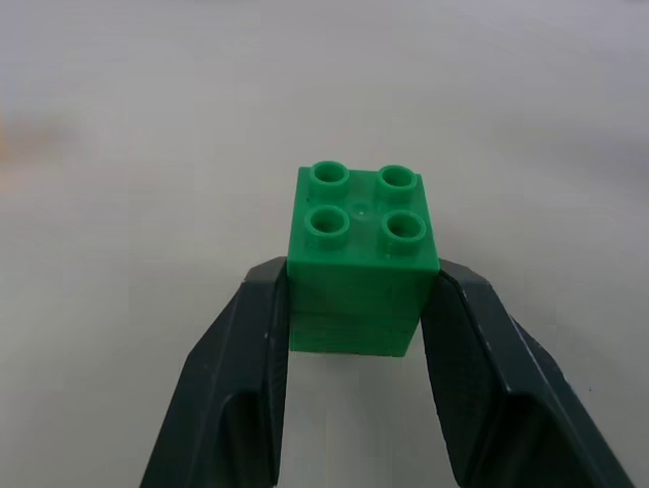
The distance between the lens and pixel <241, 313> is 6.9 cm.
The camera's distance to pixel <362, 209> comes out to 9.2 cm.
The Euclidean distance from pixel <437, 294> to pixel <362, 209> measures 2.5 cm.
The distance from the camera to pixel <437, 294> is 8.3 cm.
